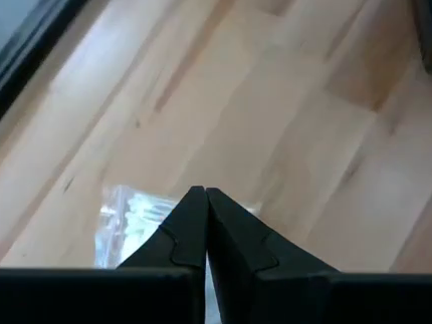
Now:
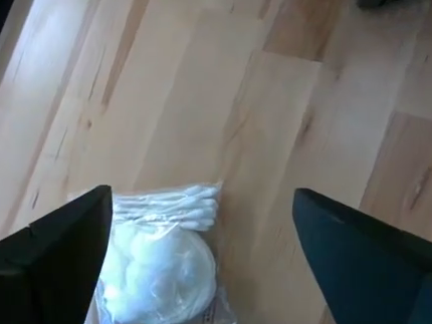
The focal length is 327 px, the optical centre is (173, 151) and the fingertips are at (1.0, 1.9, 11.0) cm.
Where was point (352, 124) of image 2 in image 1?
[399, 179]
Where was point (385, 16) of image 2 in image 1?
out of view
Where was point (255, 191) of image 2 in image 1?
[292, 220]
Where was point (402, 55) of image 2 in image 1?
out of view
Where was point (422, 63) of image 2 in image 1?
out of view
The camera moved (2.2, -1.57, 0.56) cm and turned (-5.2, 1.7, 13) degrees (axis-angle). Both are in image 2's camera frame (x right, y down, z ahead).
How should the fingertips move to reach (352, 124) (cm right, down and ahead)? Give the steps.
Same point in image 1: (399, 179)
Lens distortion: small
Corrected for the turn = (399, 179) rotated by (5.2, -1.7, -13) degrees = (383, 100)
Parallax in x = 383 − 352 = 31 px
Pixels from centre = 383 − 173 = 210 px
Depth = (focal length × move right − pixels from centre × move ahead) / parallax = (327 × 2.2 − 210 × 0.56) / 31 = (719.4 − 117.6) / 31 = 601.8 / 31 = 19.4 cm
Right of the camera = (x − centre x) × depth / focal length = (352 − 173) × 19.4 / 327 = 10.6 cm
Down from the camera = (y − centre y) × depth / focal length = (124 − 151) × 19.4 / 327 = -1.6 cm
From the fingertips = (right, down, depth) − fingertips = (10.6, -1.6, 19.4) − (1.0, 1.9, 11.0) = (9.6, -3.5, 8.4) cm
Between the fingers? no
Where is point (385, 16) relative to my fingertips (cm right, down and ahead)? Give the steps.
Same point in image 1: out of view, so can't triangulate
Depth by eye ≈ 19.1 cm
Right of the camera ≈ 12.5 cm
Down from the camera ≈ -8.0 cm
From the fingertips = (right, down, depth) − fingertips = (12.5, -8.0, 19.1) − (1.0, 1.9, 11.0) = (11.5, -9.9, 8.1) cm
Between the fingers? no
